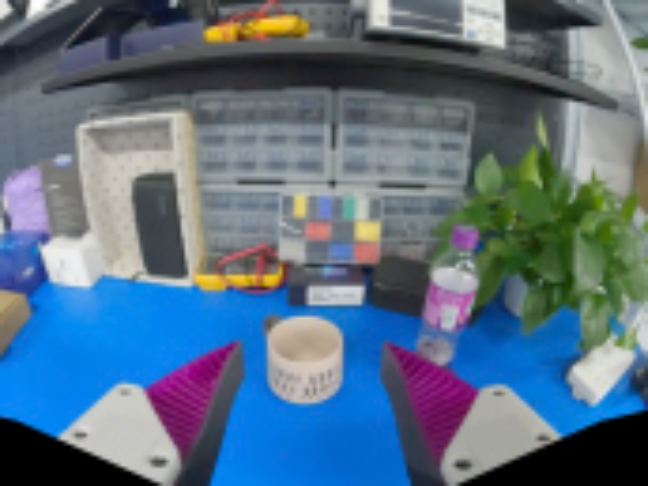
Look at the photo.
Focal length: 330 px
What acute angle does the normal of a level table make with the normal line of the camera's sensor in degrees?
64

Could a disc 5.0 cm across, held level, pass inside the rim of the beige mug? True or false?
True

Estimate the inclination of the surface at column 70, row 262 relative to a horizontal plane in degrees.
88

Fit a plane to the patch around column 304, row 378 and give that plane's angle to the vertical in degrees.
2

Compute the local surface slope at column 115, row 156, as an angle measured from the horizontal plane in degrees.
89

